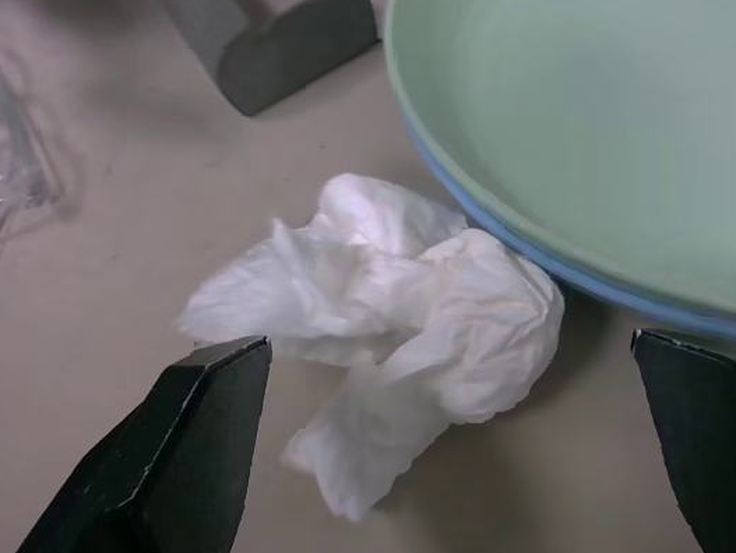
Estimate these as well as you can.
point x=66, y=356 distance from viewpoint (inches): 6.5
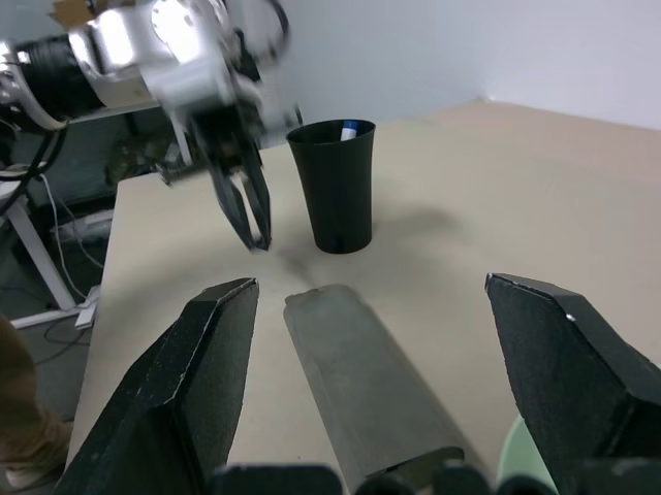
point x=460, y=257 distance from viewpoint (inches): 14.5
